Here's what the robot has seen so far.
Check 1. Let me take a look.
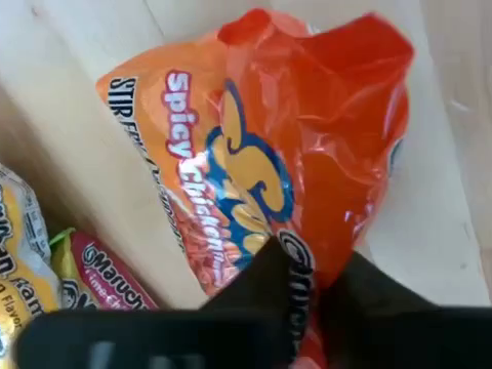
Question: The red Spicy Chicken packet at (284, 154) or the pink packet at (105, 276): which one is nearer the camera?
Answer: The red Spicy Chicken packet

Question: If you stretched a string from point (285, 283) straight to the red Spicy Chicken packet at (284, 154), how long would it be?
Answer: 0.029 meters

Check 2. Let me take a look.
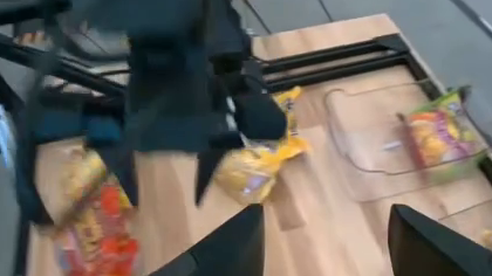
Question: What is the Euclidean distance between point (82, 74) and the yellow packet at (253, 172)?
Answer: 0.322 meters

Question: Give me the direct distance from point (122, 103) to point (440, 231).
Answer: 0.259 meters

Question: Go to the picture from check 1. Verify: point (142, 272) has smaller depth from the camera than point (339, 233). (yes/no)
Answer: No

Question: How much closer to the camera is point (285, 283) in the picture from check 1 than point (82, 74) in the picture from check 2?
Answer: 0.578 meters

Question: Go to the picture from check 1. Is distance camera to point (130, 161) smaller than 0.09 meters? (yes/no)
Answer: No

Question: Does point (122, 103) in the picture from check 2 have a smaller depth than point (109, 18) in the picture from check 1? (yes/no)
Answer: No

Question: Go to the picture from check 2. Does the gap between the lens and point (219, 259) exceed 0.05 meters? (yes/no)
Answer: Yes

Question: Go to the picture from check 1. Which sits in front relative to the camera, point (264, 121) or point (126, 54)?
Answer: Point (264, 121)

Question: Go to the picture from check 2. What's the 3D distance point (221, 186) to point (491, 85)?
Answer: 1.739 meters

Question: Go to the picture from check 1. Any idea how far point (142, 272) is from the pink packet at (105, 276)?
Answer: 0.020 meters

